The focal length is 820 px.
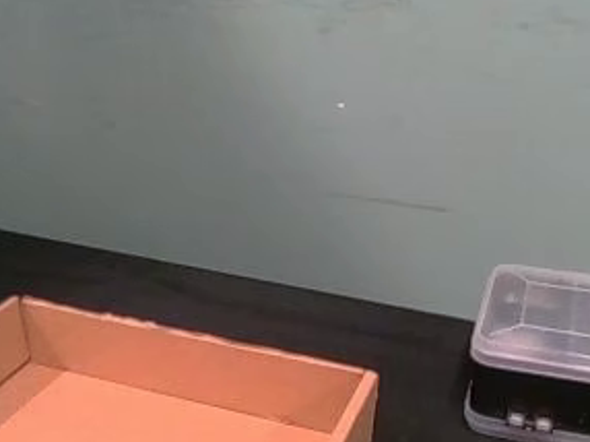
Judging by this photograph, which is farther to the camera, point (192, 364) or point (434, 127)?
point (434, 127)

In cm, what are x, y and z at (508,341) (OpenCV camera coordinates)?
(10.0, 5.7, 37.7)

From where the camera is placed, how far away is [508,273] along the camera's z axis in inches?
17.23

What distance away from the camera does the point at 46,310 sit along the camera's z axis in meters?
0.427

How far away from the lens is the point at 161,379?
0.414 meters

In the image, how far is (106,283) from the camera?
1.722ft

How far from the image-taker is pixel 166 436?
385 millimetres

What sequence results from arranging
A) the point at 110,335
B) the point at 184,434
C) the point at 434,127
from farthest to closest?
the point at 434,127 > the point at 110,335 > the point at 184,434

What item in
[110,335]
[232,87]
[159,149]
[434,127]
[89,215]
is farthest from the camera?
[89,215]

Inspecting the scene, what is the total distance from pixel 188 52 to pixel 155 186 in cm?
15.9

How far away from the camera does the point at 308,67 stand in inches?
29.95

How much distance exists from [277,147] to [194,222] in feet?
0.462

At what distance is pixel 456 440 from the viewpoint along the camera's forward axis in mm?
387

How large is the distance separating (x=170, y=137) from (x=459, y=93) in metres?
0.308

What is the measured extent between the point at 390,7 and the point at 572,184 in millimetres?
221

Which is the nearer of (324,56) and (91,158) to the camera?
(324,56)

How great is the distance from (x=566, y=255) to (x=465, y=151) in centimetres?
13.2

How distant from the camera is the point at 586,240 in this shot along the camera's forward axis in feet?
2.360

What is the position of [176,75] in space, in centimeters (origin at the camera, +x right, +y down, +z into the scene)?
(-11.8, -14.5, 82.2)

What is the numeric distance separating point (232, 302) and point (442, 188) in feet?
1.035

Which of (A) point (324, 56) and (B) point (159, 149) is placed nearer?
(A) point (324, 56)

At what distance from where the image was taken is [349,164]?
784mm

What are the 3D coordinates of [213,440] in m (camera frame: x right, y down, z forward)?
(-0.039, 0.105, 0.383)
